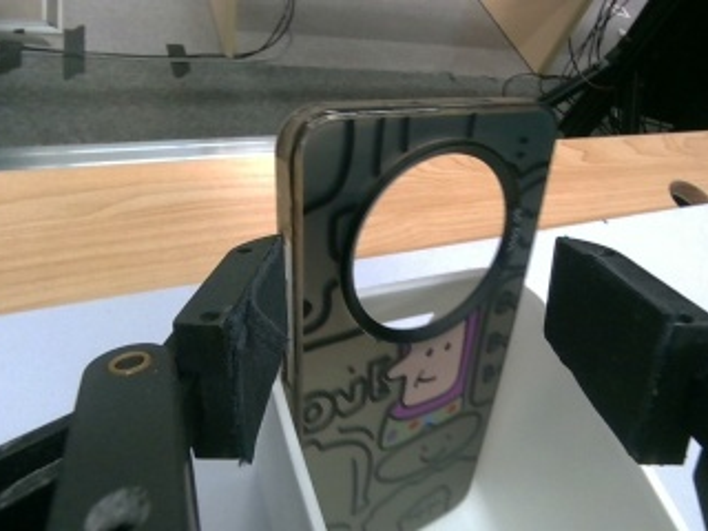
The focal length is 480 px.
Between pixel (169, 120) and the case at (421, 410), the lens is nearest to the case at (421, 410).
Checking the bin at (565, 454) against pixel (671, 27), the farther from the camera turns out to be pixel (671, 27).
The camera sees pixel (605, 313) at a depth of eight centimetres.
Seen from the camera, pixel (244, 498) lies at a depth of nineteen centimetres.
